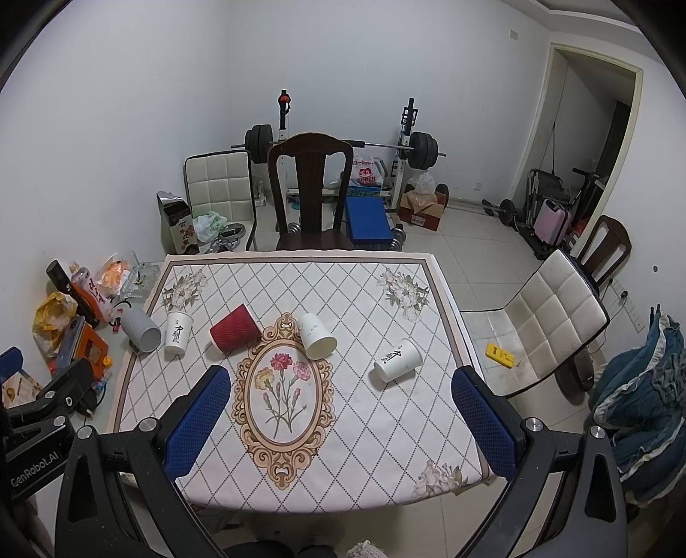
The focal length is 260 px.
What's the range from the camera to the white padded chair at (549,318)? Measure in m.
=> 0.826 m
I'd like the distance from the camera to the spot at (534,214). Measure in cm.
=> 222.9 cm
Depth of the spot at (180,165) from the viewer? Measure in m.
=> 1.149 m
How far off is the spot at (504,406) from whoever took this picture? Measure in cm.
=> 7.5 cm
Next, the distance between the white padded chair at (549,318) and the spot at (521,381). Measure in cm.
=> 28.1 cm
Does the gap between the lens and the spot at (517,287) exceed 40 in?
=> Yep
